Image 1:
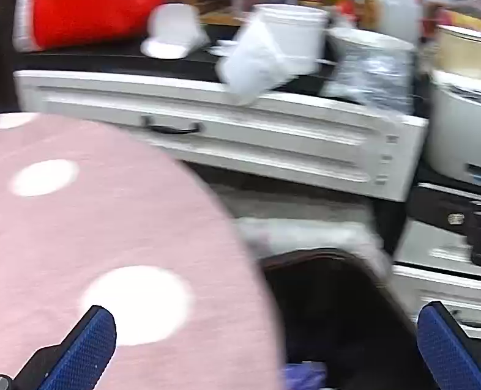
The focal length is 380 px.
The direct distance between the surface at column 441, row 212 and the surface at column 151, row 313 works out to 18.1 cm.
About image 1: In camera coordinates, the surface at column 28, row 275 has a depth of 24.7 cm.
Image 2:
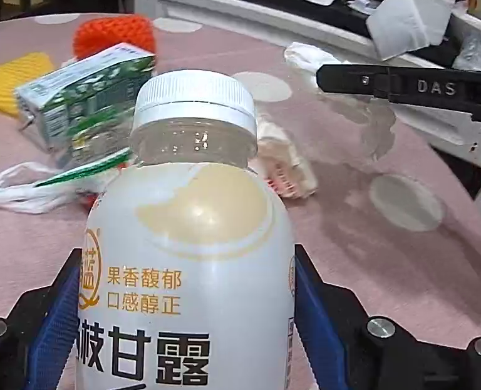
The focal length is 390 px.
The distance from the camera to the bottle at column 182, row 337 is 8.1 cm.
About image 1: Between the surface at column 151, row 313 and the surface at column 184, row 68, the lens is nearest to the surface at column 151, row 313.
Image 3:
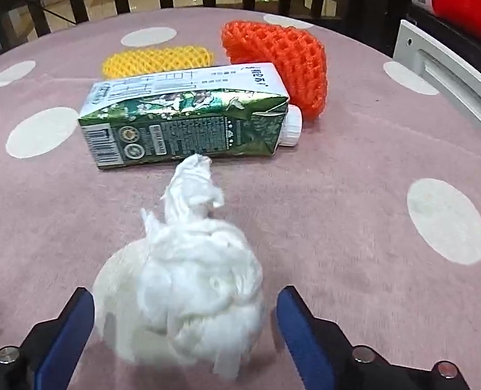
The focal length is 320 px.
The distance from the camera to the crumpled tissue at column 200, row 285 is 10.7 cm.
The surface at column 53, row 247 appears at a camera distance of 15.3 cm.
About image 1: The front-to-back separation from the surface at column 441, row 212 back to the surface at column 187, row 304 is 7.9 cm.
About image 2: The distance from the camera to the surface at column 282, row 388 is 9.2 cm.
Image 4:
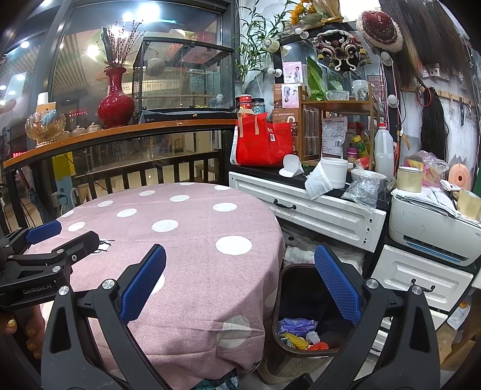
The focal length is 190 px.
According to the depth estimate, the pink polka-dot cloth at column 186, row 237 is 38.5 cm from the camera.
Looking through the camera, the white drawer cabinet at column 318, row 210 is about 62.1 cm away.
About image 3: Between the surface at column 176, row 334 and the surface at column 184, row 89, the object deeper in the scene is the surface at column 184, row 89.
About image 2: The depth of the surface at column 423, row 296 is 23.6 cm.
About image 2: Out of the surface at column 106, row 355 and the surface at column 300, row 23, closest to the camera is the surface at column 106, row 355.
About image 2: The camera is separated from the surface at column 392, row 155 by 35.3 cm.
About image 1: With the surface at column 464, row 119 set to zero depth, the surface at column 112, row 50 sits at 17.2 cm.
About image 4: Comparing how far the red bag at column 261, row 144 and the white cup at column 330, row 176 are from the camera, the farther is the red bag.
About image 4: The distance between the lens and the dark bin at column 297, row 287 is 52.8 cm.
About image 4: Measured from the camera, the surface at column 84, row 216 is 46.5 cm away.
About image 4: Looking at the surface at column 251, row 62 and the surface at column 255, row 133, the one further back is the surface at column 251, row 62.
